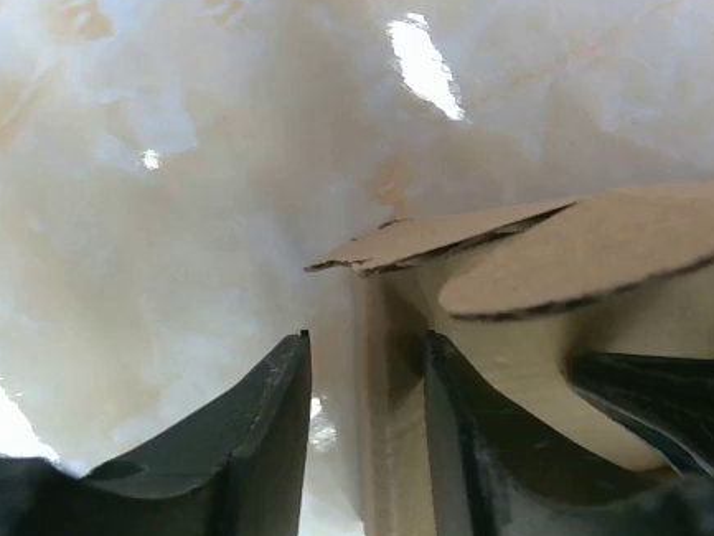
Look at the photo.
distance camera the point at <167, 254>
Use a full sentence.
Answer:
The z-distance from the camera to the point at <167, 254> is 6.0 inches.
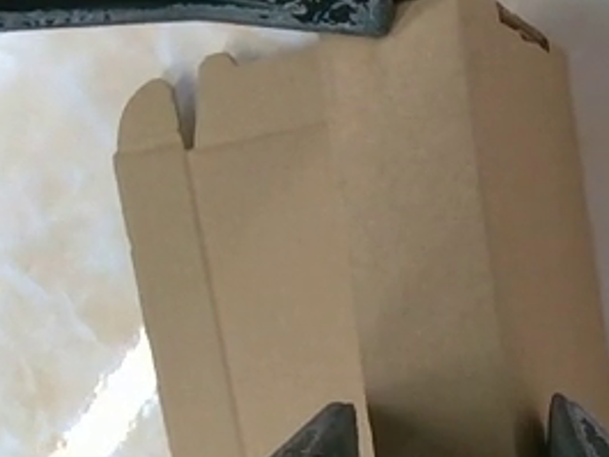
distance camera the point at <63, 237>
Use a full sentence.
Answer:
The z-distance from the camera to the point at <63, 237> is 11.9 inches.
